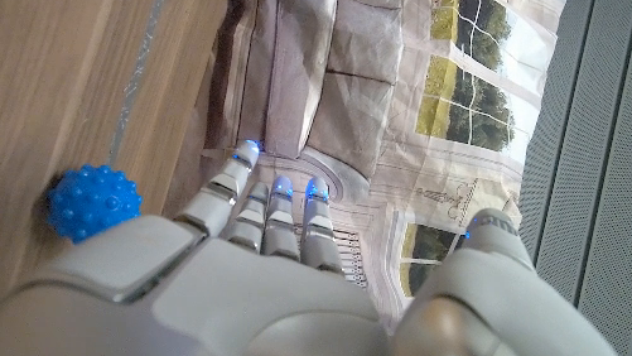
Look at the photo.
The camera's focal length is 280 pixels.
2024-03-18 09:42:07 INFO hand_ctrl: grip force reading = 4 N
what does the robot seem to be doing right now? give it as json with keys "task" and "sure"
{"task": "reaching over or touching a crumpled printed sheet with its fingers", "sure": false}
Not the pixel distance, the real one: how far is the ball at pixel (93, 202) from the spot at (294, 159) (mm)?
373
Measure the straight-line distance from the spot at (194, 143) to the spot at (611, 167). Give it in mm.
1544
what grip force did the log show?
4 N
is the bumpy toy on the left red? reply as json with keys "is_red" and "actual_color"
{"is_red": false, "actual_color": "blue"}
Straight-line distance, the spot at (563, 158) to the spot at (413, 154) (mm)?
1167
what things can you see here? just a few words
robot hand, spiky ball, crumpled printed sheet, wooden surface, grey perforated panel
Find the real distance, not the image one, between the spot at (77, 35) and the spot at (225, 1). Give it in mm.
427
